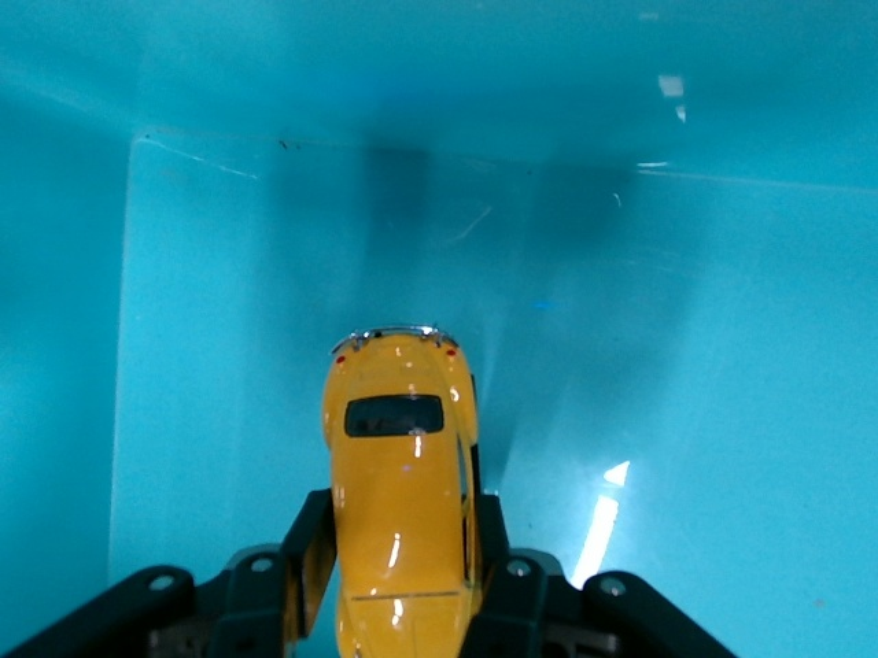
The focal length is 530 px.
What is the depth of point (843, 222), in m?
0.15
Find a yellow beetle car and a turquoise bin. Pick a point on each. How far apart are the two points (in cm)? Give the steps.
Yellow beetle car: pixel (401, 424), depth: about 14.4 cm
Turquoise bin: pixel (618, 192), depth: about 16.2 cm
Difference across the image: about 9.4 cm
Depth difference = 16.2 - 14.4 = 1.8 cm
Total distance = sqrt(difference across the image^2 + depth difference^2) = sqrt(9.4^2 + 1.8^2) = 9.6 cm
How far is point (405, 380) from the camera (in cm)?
14.8
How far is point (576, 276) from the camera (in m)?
0.17
